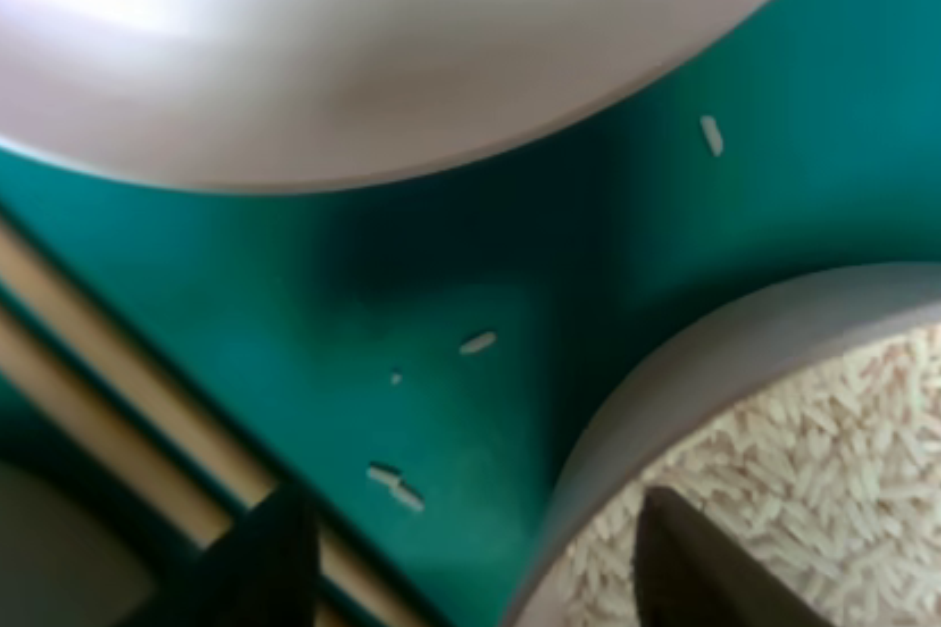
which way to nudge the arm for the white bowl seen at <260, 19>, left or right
left

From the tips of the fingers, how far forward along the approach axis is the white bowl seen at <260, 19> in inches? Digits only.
1.6

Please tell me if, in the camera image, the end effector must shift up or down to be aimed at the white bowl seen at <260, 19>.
up

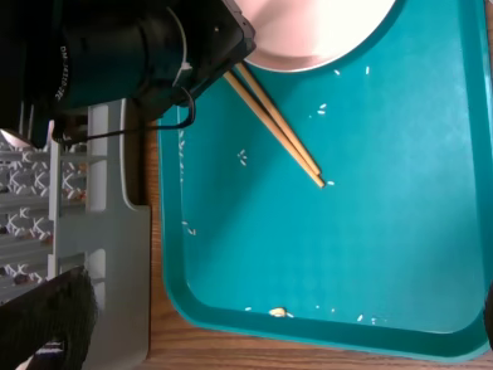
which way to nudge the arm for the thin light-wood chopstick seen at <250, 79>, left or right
left

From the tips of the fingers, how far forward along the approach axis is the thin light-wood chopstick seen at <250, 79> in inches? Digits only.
11.5

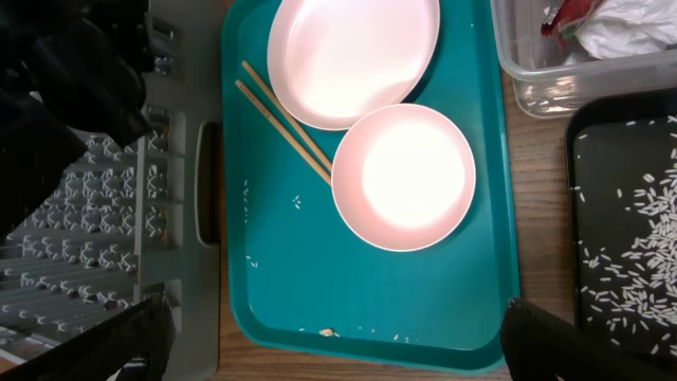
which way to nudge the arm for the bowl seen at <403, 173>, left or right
right

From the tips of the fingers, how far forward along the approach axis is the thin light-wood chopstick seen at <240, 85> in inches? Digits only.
14.2

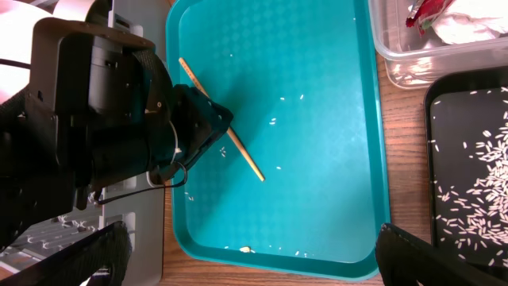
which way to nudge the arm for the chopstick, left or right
left

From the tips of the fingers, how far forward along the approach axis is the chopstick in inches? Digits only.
14.1

